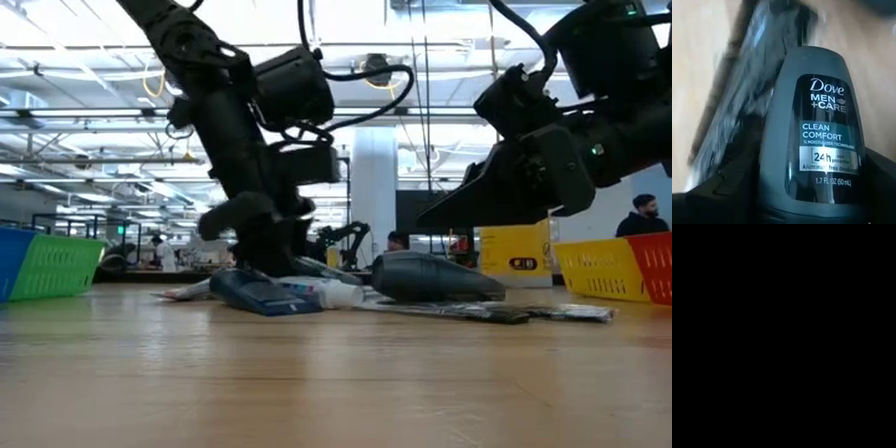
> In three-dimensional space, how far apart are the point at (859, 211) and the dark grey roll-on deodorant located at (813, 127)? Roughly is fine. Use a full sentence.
The segment joining the point at (859, 211) and the dark grey roll-on deodorant located at (813, 127) has a length of 3 centimetres.
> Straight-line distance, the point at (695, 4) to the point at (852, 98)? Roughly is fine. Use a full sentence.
The distance of the point at (695, 4) from the point at (852, 98) is about 11 centimetres.
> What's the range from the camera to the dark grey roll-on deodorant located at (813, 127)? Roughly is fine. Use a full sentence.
From the viewpoint of this photo, the dark grey roll-on deodorant located at (813, 127) is 8 centimetres away.
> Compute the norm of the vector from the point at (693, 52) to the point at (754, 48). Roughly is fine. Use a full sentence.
distance from the point at (693, 52) to the point at (754, 48) is roughly 4 centimetres
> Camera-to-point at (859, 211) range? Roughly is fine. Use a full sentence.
From the lens, the point at (859, 211) is about 7 centimetres away.
